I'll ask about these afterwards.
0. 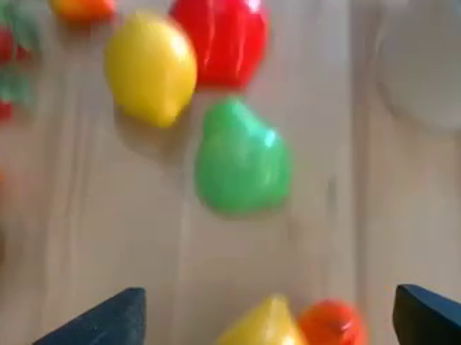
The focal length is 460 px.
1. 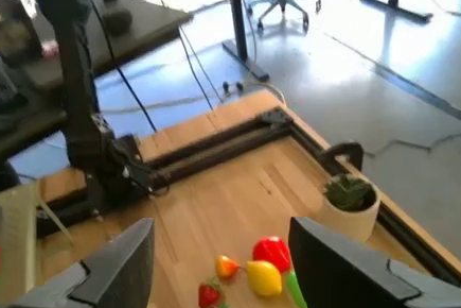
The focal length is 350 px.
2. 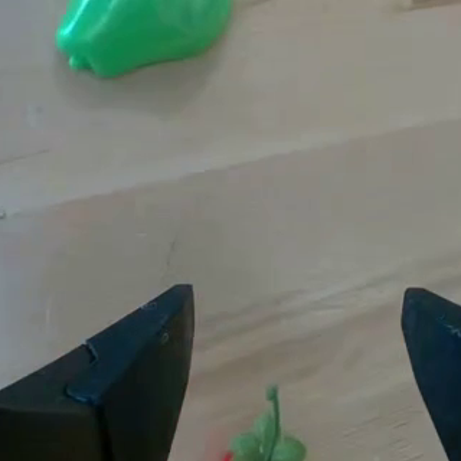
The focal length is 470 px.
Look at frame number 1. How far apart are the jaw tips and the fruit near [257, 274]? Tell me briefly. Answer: approx 39.2 centimeters
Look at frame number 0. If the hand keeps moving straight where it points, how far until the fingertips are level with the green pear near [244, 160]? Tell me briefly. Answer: Estimated 11.9 centimeters.
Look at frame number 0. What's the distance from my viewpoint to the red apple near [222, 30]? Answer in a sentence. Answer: I'd say 23.1 centimeters.
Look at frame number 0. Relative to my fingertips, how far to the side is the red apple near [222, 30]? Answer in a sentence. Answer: My estimate is 1.7 centimeters to the left.
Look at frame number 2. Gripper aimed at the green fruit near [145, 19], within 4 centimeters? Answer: nope
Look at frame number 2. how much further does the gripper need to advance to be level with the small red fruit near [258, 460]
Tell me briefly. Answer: About 1.8 centimeters.
